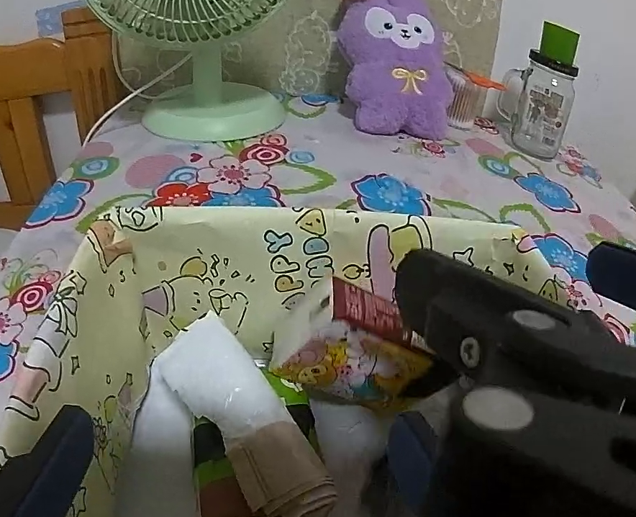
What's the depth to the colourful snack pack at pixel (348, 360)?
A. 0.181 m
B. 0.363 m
A. 0.181 m
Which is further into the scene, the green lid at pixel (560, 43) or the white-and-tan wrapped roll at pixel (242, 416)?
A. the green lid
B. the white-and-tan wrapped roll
A. the green lid
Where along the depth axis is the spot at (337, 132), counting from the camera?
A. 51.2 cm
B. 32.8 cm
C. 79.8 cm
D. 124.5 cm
A. 51.2 cm
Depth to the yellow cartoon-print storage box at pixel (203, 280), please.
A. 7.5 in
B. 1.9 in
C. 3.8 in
A. 7.5 in
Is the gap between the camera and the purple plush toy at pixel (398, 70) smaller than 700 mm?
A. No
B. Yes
B. Yes
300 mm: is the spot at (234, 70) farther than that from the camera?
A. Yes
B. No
A. Yes
